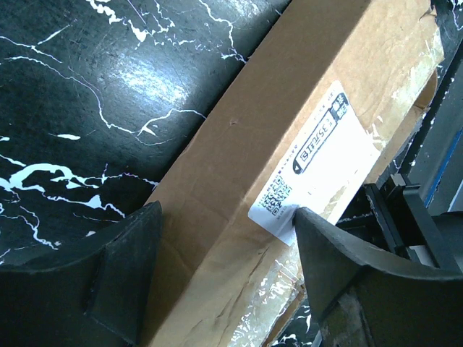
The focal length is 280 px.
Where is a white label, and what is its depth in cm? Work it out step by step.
Pixel: (318, 159)
Edges: (277, 237), (357, 117)
Apparent size = √((357 − 277)² + (237 − 117)²) = 144 px
Physical size ≈ 7.4 cm
Distance from the camera = focal length × physical size ÷ apparent size = 280 × 7.4 ÷ 144 = 14.4 cm
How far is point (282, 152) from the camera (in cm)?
12.6
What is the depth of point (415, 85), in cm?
16.6
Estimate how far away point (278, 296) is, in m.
0.153
